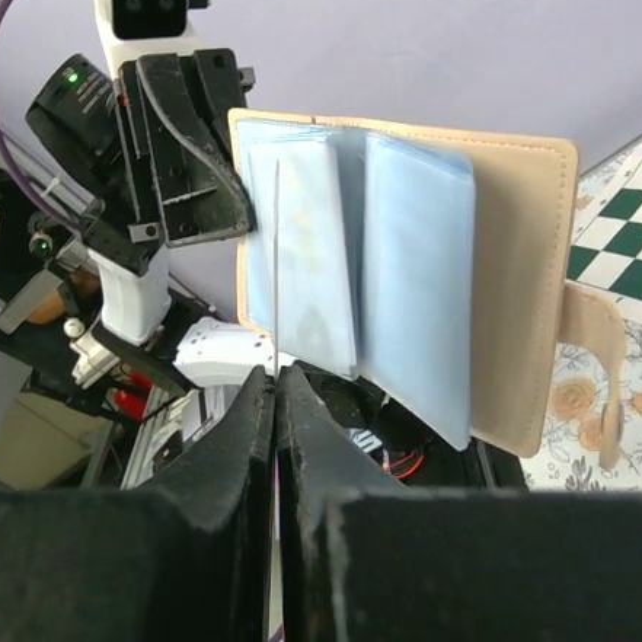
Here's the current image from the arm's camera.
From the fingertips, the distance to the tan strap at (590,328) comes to 98 mm.
